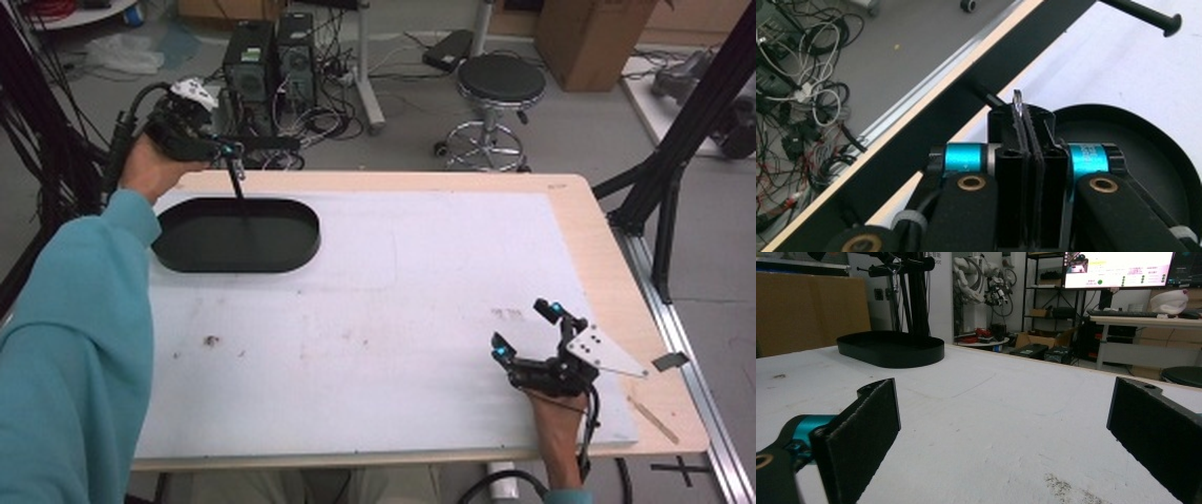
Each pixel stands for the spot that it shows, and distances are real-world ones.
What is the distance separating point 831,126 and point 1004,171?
129.0cm

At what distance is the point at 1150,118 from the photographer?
0.297 meters

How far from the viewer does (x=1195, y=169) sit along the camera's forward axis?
0.243m

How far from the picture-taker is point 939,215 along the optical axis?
6.3 centimetres

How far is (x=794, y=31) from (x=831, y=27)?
0.503 ft

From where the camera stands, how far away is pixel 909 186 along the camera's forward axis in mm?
323

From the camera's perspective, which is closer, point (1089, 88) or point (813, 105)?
point (1089, 88)

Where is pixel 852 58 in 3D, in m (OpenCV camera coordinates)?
(-0.533, -0.283, 1.367)

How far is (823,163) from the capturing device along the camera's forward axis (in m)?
1.171

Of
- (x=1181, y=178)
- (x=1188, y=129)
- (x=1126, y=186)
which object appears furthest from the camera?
(x=1188, y=129)

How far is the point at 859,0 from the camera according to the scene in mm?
1427

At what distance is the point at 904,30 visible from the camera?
4.524 ft

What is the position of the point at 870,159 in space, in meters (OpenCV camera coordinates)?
(-0.037, 0.012, 0.112)

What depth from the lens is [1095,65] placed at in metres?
0.335

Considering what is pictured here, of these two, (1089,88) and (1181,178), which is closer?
(1181,178)

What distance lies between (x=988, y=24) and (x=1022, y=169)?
1.285 meters

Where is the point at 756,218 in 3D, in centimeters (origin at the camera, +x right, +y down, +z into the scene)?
(-77.8, 32.4, 115.5)

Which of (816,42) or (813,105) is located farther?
(816,42)

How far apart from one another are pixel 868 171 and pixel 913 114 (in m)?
0.025

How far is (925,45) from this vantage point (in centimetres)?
131.4

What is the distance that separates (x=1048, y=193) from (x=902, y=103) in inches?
45.88

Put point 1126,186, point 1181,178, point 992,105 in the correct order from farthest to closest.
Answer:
point 1181,178
point 992,105
point 1126,186

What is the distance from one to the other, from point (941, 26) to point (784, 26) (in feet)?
2.148
